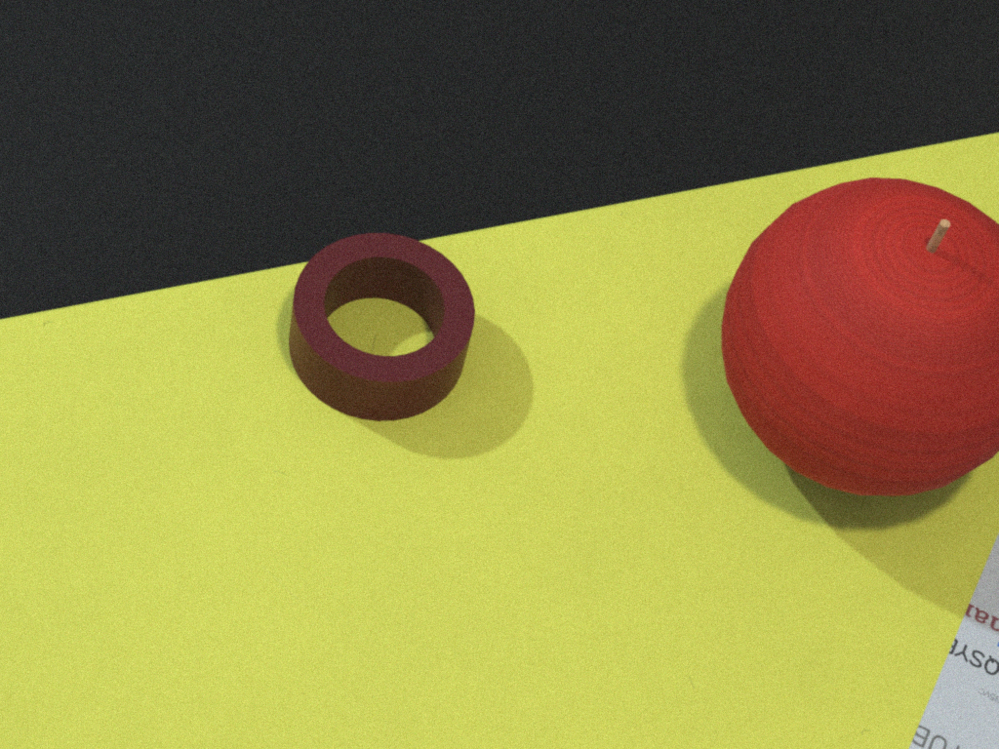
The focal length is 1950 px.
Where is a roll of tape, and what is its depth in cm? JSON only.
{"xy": [393, 280], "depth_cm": 53.2}
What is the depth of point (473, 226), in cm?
164.0
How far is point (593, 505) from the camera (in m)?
0.513
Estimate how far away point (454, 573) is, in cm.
49.5
